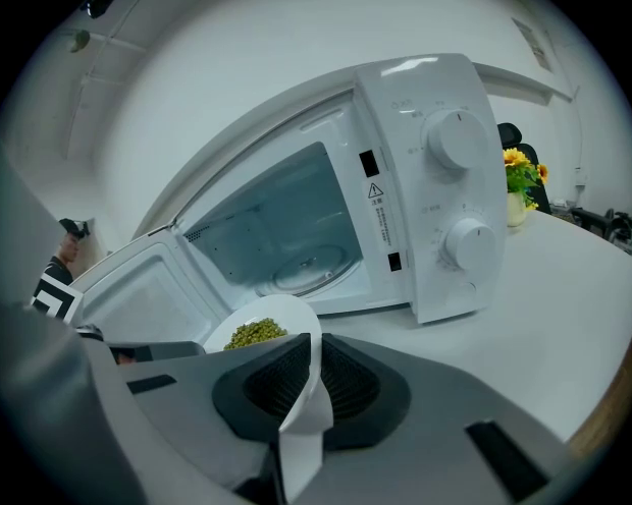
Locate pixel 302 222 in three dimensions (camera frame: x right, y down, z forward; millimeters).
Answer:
(-40, -87, 441)

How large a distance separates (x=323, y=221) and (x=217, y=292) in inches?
12.33

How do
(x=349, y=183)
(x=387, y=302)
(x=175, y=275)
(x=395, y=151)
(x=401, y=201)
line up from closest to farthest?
(x=395, y=151), (x=401, y=201), (x=349, y=183), (x=387, y=302), (x=175, y=275)

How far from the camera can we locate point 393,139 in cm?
8.2

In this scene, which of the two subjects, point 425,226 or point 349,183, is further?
point 349,183

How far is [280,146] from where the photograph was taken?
5.13 inches

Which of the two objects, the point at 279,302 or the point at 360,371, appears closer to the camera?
the point at 360,371

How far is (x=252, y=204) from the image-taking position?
0.388 m

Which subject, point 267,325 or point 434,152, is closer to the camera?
point 434,152

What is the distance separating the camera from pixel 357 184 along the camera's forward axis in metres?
0.131

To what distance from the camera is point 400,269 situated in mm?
156

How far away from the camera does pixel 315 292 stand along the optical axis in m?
0.227

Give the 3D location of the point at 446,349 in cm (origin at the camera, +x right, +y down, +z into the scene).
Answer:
(13.0, 9.7, 10.9)

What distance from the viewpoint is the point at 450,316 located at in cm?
12.9

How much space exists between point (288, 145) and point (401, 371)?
184 millimetres

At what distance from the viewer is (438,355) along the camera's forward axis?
10.9cm

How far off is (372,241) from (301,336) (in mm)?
111

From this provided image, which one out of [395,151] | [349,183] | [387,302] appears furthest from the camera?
[387,302]

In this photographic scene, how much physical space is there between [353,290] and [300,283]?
0.106m

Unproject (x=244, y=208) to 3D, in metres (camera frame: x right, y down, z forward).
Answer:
(-0.185, -0.115, 0.370)

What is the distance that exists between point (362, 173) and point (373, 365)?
0.141 meters

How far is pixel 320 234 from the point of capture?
0.441 meters

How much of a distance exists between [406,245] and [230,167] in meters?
0.203
